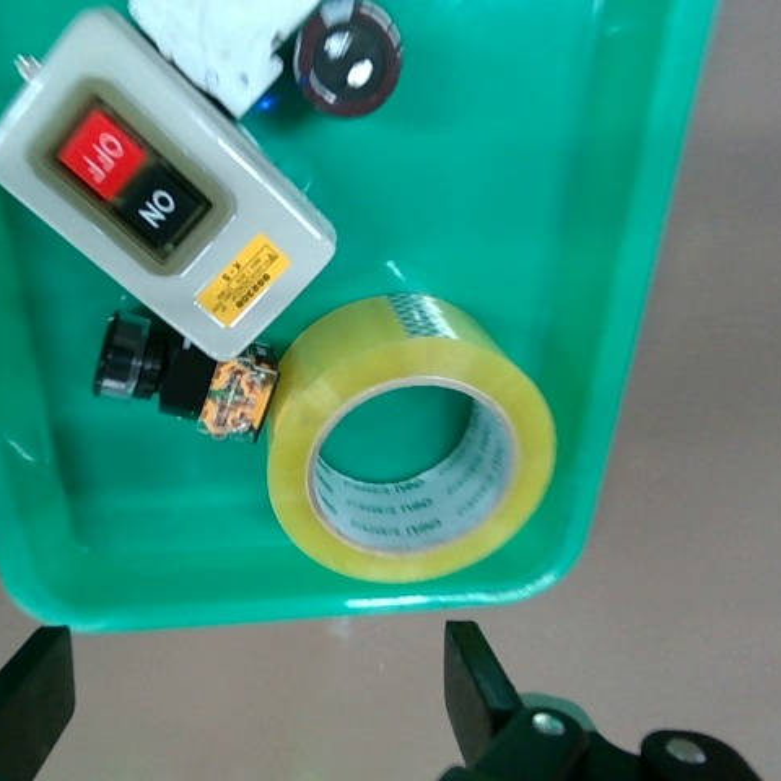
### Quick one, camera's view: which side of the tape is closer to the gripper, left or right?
left

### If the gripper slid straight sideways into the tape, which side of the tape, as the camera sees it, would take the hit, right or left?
left

